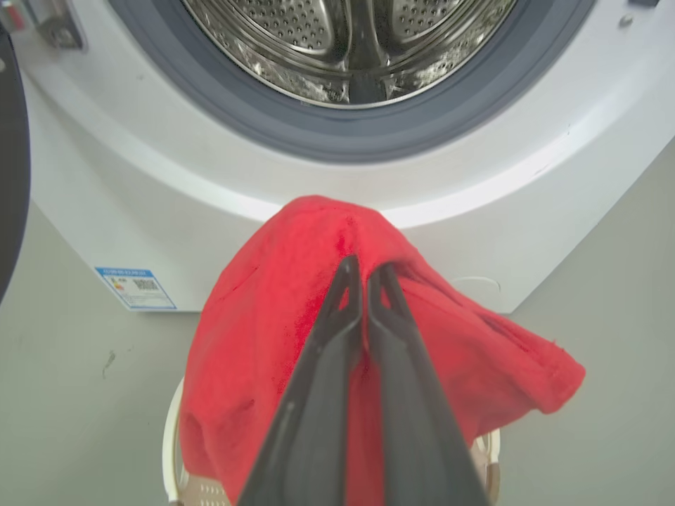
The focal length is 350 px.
The surface at x=393, y=159 has a depth from the camera of 33.4cm.
Comparing how far the surface at x=214, y=62 and the surface at x=391, y=72 are from the camera, the farther is the surface at x=391, y=72.
The surface at x=489, y=300 lies at roughly 50.7cm from the camera.
Relative to the surface at x=249, y=205, the surface at x=32, y=393 is further back by 11.1cm.
The distance separating the surface at x=391, y=72 and the surface at x=249, y=205 is roughly 41.5cm.
The camera depth at the surface at x=444, y=137 is 31.0cm.
